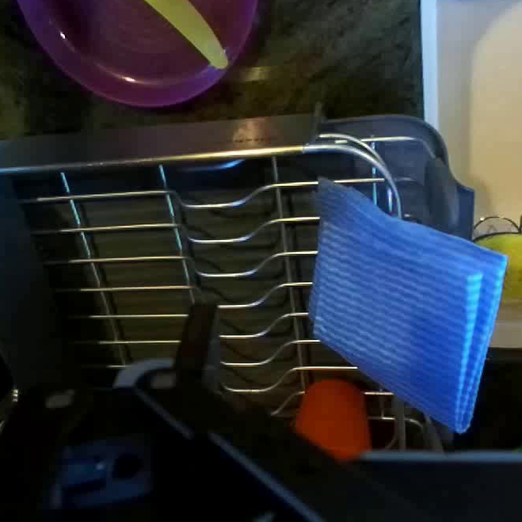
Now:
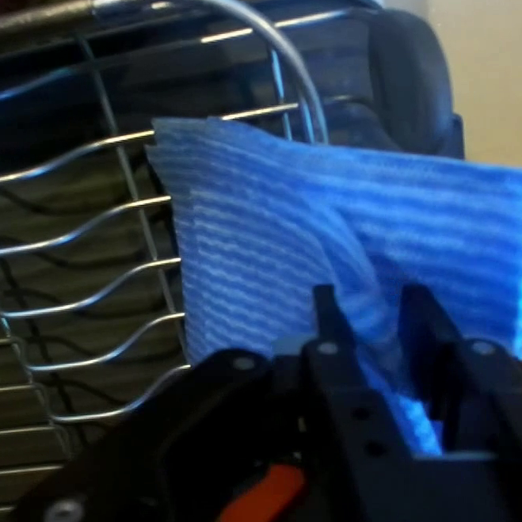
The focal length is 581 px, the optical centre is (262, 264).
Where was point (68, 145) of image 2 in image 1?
[246, 182]
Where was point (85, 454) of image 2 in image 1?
on the gripper
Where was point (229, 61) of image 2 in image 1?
hidden
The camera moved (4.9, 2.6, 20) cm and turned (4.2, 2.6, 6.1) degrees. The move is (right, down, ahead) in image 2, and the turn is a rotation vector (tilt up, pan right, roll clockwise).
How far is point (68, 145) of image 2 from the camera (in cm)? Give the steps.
Match in image 1: (246, 182)
Lens distortion: small
With the camera's turn undone = (246, 182) rotated by (-4.2, -2.6, -6.1) degrees = (213, 228)
Shift in x = 213 - 68 = 145 px
Pixels from centre = 213 - 262 = -49 px
Depth = (focal length · move right - pixels from centre · move ahead) / shift = (581 · 4.9 - (-49) · 20) / 145 = (2846.9 - (-980)) / 145 = 3826.9 / 145 = 26.4 cm
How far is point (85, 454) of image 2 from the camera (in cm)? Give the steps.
Match in image 1: it moves with the camera, so can't triangulate
Estimated depth ≈ 9.4 cm
